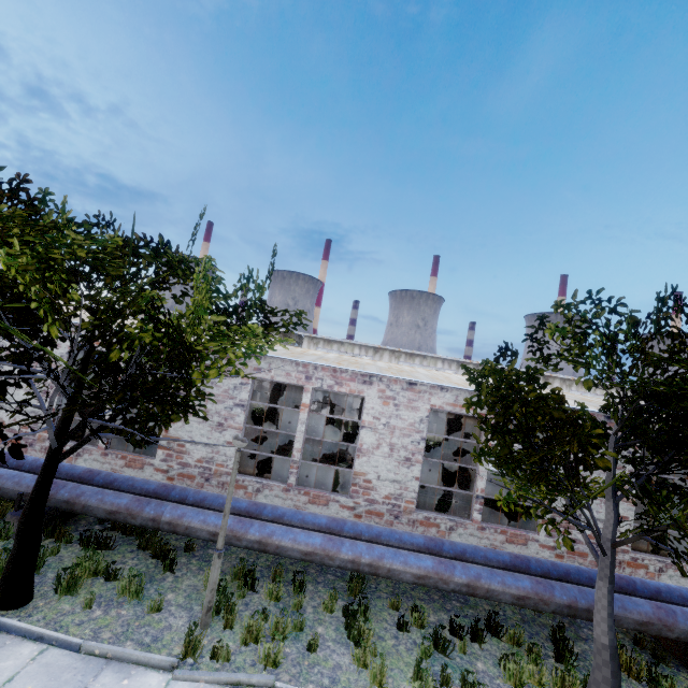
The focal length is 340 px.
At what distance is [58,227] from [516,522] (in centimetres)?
1685

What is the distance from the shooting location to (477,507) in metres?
10.3

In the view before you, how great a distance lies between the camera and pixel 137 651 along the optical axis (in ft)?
17.2

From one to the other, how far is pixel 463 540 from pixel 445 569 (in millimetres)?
3630

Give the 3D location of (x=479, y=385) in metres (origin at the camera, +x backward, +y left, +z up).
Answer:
(-8.27, -3.27, -1.00)

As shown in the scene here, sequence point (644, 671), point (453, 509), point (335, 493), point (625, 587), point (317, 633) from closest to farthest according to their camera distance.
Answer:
point (317, 633) → point (644, 671) → point (625, 587) → point (335, 493) → point (453, 509)

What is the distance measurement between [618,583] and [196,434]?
11.8 m

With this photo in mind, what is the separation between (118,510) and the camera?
298 inches

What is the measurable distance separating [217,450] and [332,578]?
5.12 m

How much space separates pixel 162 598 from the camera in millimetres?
6305

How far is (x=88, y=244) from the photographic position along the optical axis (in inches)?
159

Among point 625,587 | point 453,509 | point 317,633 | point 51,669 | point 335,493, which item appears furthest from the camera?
point 453,509

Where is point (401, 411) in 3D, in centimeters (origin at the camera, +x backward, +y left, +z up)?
(-1073, -179, -210)

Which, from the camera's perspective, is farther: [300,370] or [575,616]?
[300,370]

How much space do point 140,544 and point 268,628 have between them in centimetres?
382

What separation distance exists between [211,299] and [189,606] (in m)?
5.90

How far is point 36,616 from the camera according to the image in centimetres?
575

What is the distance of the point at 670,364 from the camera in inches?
214

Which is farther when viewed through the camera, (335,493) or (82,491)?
(335,493)

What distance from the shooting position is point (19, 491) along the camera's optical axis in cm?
771

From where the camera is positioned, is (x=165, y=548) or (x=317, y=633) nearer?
(x=317, y=633)

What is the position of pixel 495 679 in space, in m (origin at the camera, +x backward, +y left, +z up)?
(-6.07, -2.66, -5.92)

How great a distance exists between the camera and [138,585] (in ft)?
21.2
